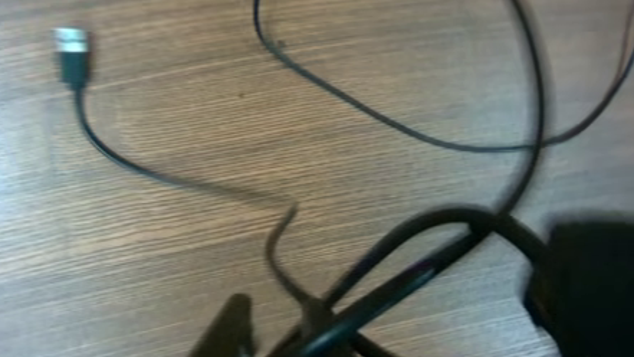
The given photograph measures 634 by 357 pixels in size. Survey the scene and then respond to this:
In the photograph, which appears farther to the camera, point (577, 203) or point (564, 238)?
point (577, 203)

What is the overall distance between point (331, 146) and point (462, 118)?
0.308 ft

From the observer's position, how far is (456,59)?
0.317 m

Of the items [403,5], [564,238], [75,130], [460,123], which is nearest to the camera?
[564,238]

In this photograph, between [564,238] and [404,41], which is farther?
[404,41]

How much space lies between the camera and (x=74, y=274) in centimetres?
27.1

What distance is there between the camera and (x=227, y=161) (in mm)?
286

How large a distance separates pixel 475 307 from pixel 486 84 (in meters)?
0.156

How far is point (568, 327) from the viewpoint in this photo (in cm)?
6.5

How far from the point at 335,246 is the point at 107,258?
143 mm

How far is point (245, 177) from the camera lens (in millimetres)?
290

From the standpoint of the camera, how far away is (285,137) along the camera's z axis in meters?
0.294

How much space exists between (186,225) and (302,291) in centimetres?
8.7

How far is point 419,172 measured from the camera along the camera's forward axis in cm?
32.0

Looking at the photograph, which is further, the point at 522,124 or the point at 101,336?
the point at 522,124

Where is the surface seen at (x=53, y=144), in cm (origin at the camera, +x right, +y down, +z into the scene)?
(-15.3, -2.0, 25.9)

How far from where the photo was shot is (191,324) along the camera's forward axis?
0.293 meters

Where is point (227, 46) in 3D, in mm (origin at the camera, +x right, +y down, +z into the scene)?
(-55, -80, 277)

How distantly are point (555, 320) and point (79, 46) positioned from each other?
271 millimetres

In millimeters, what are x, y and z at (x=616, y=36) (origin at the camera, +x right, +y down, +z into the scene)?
(216, -103, 346)

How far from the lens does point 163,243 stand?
0.282m

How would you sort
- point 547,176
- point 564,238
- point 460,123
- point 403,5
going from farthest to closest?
point 547,176
point 460,123
point 403,5
point 564,238

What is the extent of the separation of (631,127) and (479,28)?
144 millimetres
